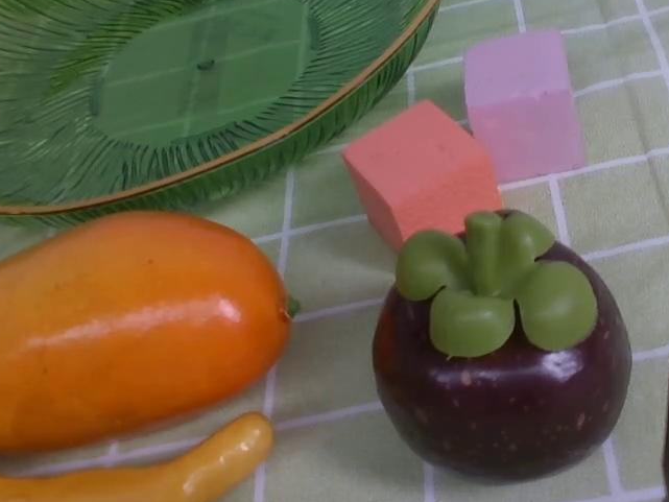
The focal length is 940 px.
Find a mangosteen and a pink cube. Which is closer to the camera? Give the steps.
Mangosteen: pixel (503, 342), depth ≈ 21.3 cm
Pink cube: pixel (517, 73), depth ≈ 31.4 cm
Comparison: 21.3 < 31.4
Closer to the camera: mangosteen
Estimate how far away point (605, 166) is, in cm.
32.4
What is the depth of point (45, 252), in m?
0.28
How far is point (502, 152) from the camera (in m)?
0.32
